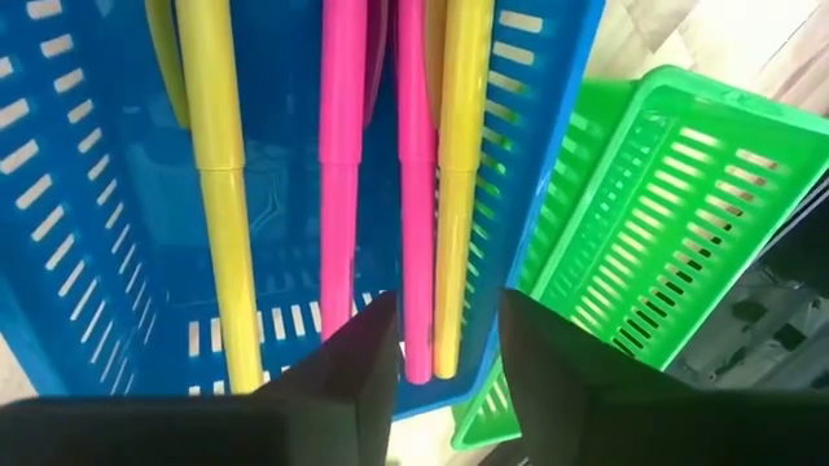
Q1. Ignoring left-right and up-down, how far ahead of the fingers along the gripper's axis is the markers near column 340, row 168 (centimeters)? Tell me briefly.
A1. 1.6 centimetres.

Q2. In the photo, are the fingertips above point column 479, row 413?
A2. Yes.

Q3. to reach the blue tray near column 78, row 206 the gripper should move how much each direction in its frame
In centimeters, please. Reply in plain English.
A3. Roughly 8.6 centimetres to the left, 2.9 centimetres up and 0.6 centimetres back.

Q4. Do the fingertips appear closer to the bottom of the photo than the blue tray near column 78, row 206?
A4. Yes.

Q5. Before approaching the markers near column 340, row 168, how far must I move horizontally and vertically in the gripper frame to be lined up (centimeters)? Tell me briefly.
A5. Shift 3.0 centimetres to the left and 3.3 centimetres up.

